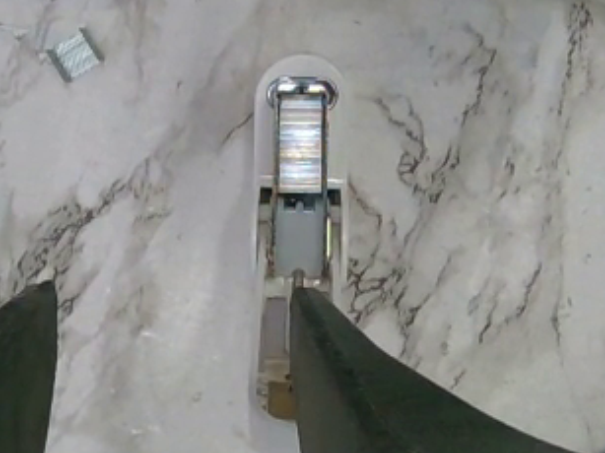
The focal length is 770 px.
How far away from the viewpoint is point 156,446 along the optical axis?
25.4 cm

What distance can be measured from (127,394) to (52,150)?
0.273 ft

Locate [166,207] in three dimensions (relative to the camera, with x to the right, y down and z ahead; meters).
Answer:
(-0.042, -0.006, 0.237)

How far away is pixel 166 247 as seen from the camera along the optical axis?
0.787 ft

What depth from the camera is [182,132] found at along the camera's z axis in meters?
0.232

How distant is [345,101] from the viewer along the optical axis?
0.231m

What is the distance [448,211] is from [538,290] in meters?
0.037

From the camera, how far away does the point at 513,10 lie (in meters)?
0.226

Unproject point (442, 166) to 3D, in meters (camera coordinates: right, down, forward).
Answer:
(0.041, -0.018, 0.235)

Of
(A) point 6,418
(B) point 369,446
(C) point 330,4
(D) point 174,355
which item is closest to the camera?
(B) point 369,446

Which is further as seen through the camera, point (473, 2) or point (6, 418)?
point (473, 2)

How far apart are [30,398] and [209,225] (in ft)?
0.403

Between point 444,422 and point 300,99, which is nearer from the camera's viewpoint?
point 444,422

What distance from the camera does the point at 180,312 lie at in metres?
0.244

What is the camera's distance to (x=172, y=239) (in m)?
0.239

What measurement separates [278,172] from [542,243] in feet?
0.270

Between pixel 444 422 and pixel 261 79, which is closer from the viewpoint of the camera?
pixel 444 422

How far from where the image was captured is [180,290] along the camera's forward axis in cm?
24.3

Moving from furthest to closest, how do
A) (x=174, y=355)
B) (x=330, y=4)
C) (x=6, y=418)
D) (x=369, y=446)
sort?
1. (x=174, y=355)
2. (x=330, y=4)
3. (x=6, y=418)
4. (x=369, y=446)

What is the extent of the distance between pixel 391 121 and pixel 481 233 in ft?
0.143

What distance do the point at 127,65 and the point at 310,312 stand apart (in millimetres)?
128

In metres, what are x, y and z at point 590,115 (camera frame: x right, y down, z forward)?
(0.082, -0.032, 0.232)

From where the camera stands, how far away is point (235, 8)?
225mm
